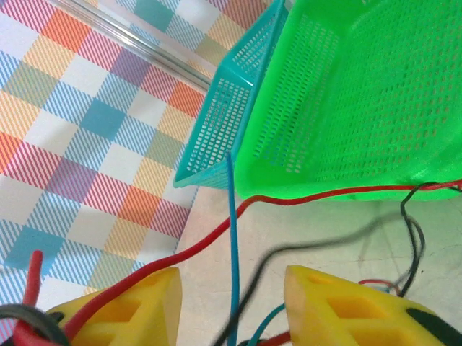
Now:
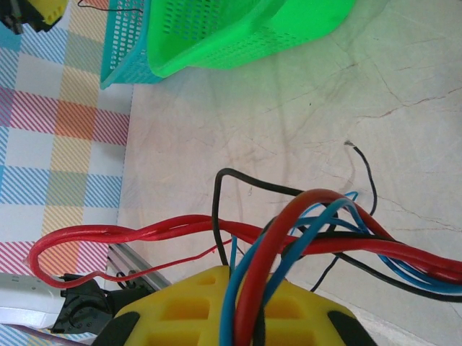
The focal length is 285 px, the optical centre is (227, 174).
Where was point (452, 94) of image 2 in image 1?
out of view
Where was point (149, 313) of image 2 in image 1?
on the gripper
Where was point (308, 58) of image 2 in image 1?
[418, 217]
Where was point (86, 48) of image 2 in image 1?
[167, 144]
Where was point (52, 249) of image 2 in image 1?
hidden
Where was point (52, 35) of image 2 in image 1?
[142, 131]
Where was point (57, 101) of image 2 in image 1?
[129, 186]
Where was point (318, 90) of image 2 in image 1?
[434, 258]
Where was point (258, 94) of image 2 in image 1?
[347, 236]
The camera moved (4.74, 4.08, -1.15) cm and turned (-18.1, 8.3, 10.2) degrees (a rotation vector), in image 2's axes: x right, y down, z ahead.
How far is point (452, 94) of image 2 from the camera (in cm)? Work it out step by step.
In image 1: out of view, so can't triangulate
Estimated depth: about 17.2 cm
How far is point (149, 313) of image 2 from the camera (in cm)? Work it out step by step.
In image 1: it moves with the camera, so can't triangulate
Estimated depth: about 6.4 cm
